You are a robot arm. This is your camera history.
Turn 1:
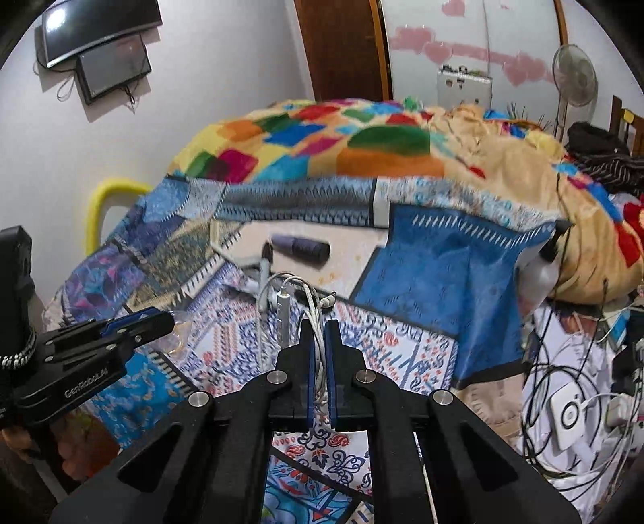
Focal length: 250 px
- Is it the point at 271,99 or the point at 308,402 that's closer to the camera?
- The point at 308,402.
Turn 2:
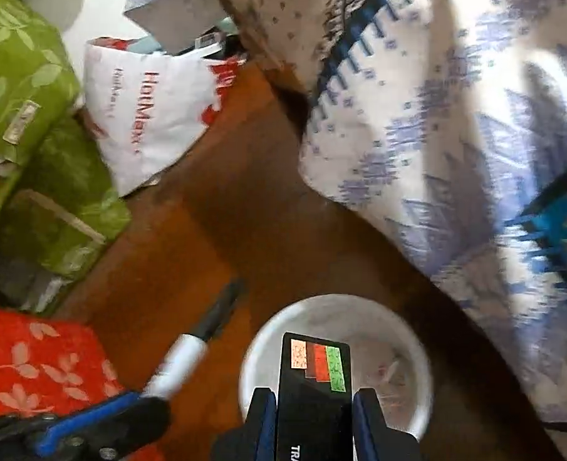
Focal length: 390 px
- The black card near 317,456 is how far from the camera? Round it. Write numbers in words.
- Ten centimetres.
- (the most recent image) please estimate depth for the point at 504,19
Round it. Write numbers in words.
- Twelve centimetres.
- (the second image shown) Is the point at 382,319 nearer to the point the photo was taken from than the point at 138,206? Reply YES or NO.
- YES.
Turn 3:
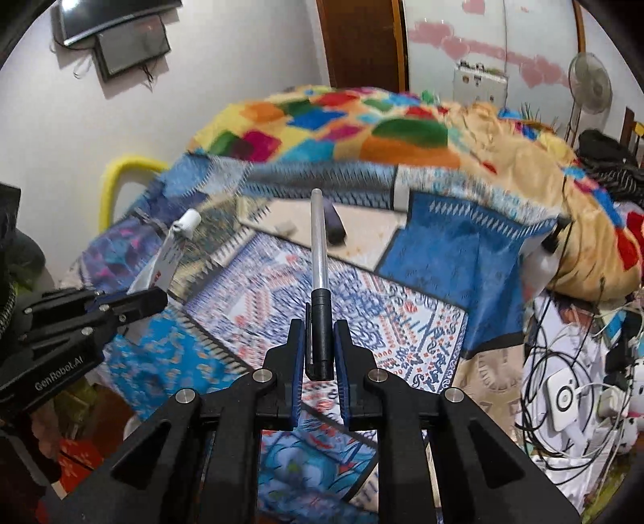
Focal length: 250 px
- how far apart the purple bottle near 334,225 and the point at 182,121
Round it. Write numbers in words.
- One hundred thirty-seven centimetres.
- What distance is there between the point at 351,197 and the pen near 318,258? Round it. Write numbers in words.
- Thirty-three centimetres.
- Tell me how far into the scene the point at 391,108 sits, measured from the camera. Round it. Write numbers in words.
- Seventy centimetres.
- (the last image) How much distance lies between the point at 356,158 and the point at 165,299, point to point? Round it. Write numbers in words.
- Thirty-nine centimetres.
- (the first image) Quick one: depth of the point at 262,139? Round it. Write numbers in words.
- Sixty-three centimetres.
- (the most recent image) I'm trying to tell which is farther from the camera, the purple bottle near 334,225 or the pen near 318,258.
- The purple bottle.
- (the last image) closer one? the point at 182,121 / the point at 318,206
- The point at 318,206.
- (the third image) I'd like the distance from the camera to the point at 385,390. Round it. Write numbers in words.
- Seven centimetres.
